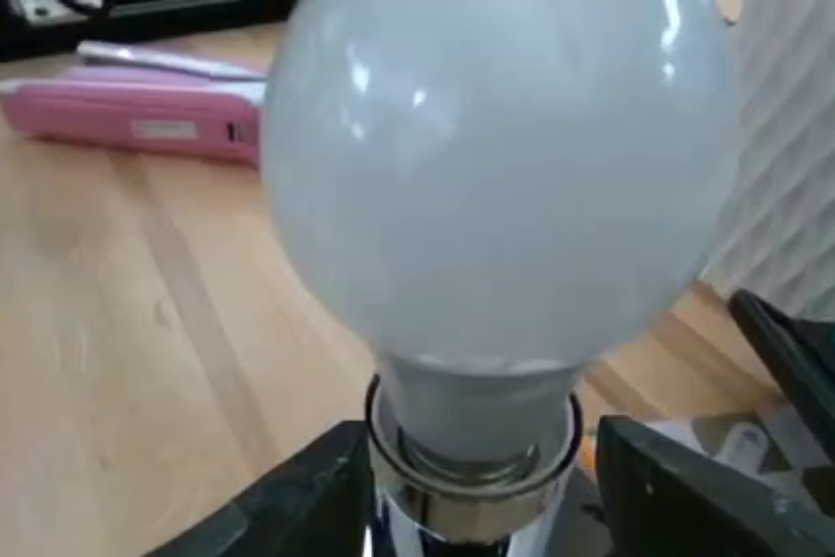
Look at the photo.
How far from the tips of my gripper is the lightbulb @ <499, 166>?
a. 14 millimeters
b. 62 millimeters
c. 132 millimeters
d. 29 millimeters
b. 62 millimeters
